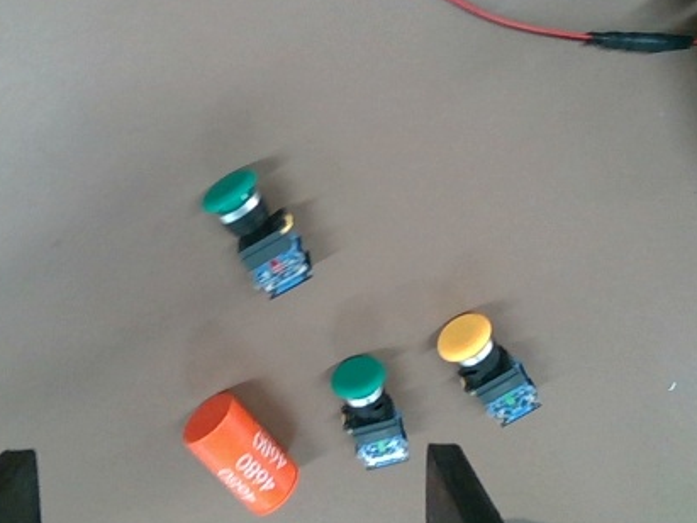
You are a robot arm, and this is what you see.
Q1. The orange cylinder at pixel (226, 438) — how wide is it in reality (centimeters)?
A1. About 4.6cm

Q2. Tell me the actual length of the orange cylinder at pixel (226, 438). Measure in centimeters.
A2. About 9.0cm

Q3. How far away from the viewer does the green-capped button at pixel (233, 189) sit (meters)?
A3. About 0.397m

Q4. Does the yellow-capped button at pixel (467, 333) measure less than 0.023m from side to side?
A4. No

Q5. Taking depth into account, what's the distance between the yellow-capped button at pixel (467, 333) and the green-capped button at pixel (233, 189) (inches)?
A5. About 7.3in

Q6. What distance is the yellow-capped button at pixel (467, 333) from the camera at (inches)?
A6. About 17.2in

